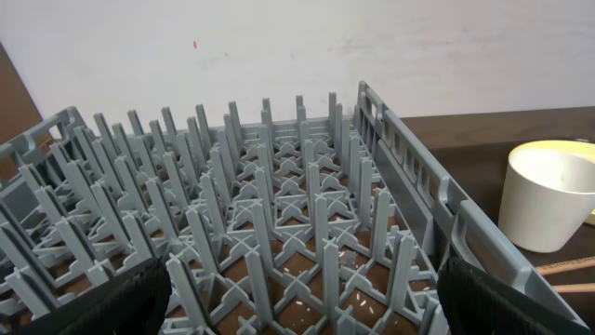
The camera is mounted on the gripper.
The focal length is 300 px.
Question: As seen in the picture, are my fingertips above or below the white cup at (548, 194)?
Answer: below

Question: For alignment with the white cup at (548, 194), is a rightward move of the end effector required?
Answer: yes

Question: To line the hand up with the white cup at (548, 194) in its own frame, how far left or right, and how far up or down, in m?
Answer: right by 0.219m, down by 0.064m

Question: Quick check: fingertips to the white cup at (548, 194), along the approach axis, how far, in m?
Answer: 0.155m

